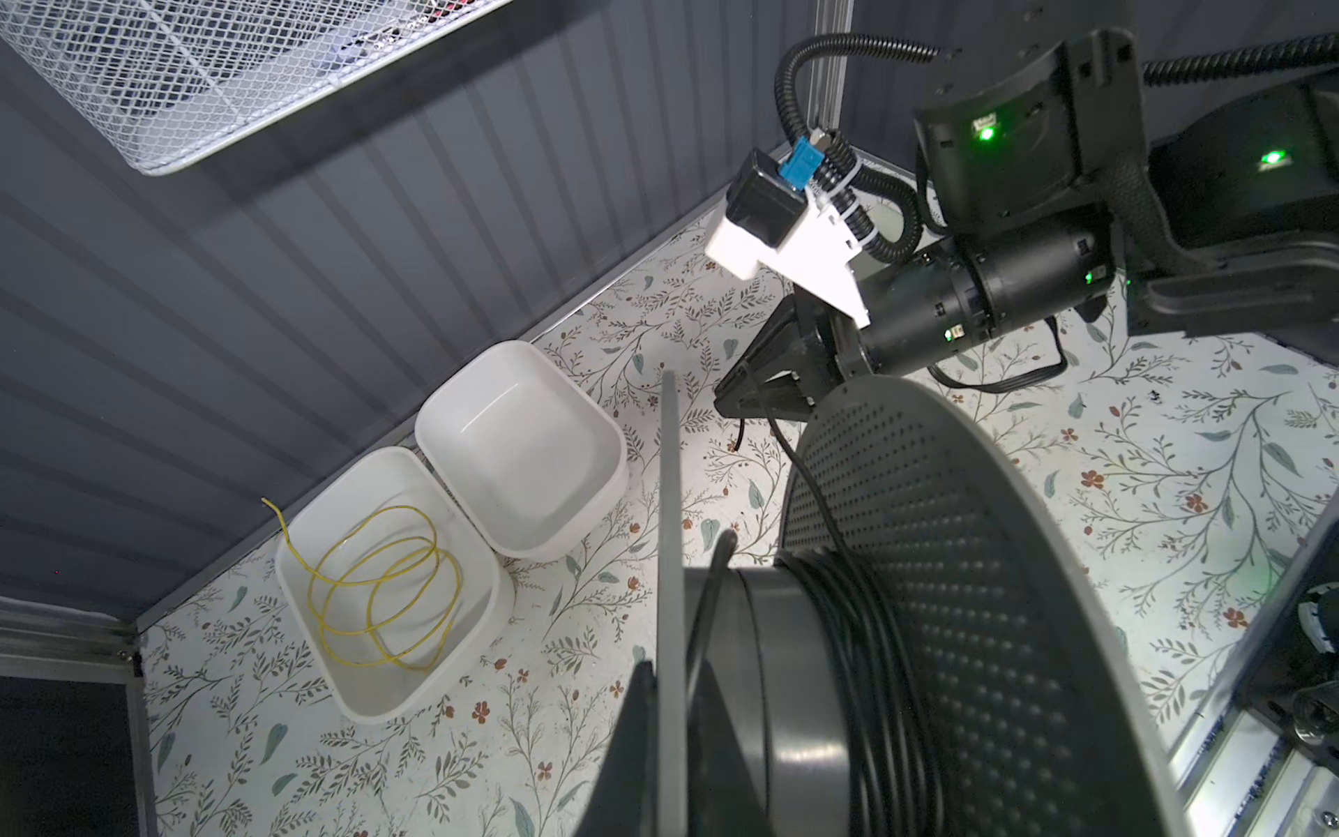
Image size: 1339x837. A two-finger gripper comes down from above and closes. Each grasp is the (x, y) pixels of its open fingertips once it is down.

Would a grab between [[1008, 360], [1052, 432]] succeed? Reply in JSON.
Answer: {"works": true}

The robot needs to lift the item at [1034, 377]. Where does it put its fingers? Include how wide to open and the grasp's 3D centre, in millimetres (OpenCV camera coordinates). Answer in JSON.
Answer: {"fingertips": [[996, 370], [1037, 430]], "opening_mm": 49, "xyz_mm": [243, -13, 329]}

